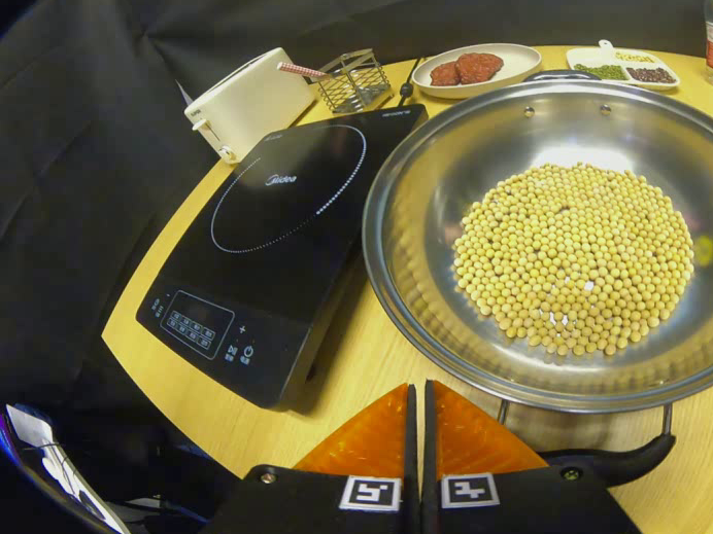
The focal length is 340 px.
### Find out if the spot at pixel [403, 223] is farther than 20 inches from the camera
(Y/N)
N

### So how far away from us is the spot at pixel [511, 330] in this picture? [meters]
Around 0.176 meters.

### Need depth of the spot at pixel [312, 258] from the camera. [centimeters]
Estimated at 24.4 centimeters.

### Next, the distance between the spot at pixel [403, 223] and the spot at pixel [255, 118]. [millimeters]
~431 millimeters

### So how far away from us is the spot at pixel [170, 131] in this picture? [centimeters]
The spot at pixel [170, 131] sits about 89.0 centimeters away.

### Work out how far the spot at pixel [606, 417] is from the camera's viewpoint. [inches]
Depth: 5.1 inches.

